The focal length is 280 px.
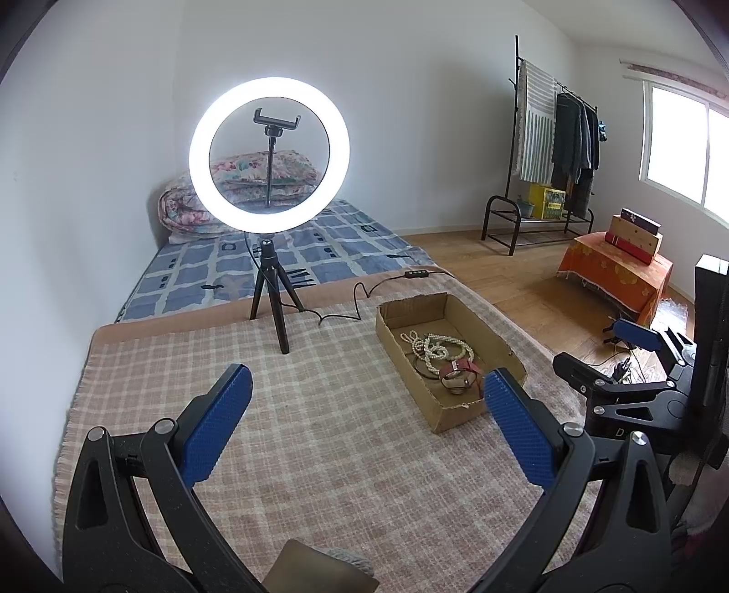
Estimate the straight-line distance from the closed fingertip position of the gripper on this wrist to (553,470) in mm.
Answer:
95

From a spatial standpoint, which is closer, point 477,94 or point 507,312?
point 507,312

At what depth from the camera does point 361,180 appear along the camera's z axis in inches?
68.80

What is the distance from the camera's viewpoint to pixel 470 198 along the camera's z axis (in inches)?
83.97

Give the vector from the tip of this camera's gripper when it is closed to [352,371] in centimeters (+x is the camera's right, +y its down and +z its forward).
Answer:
(-2.2, 10.7, 33.0)

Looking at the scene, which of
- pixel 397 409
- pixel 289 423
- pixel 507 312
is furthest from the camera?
pixel 507 312

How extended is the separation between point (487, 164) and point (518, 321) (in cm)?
150.9

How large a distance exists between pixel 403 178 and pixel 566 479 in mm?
1986

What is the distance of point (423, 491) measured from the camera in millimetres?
276

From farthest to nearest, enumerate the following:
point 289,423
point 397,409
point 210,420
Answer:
point 397,409 → point 289,423 → point 210,420

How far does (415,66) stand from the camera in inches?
56.98

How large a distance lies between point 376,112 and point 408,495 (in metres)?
1.867

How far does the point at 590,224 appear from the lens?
88.90 inches

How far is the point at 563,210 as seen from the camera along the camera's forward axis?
2.048 meters

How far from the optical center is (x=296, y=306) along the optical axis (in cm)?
60.3

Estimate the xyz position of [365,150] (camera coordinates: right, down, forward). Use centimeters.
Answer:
(-0.5, -87.9, 165.3)

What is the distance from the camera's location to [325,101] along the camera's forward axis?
0.359 m

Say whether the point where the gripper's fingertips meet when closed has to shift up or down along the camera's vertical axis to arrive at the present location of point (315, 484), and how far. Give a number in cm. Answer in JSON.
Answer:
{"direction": "down", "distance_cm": 20.8}

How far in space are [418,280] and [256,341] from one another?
44.6 centimetres

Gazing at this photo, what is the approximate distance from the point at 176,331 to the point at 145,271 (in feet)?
1.808

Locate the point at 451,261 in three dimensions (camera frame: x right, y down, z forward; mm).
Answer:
(531, -163, 1693)

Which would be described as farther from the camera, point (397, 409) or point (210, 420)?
point (397, 409)

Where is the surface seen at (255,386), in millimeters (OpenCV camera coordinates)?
(-181, 162, 417)

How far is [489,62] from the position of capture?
61.43 inches

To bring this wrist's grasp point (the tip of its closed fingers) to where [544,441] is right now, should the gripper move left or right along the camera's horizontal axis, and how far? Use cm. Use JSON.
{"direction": "right", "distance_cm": 5.4}

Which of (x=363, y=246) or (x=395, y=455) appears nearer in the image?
(x=395, y=455)

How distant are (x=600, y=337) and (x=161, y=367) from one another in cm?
166.0
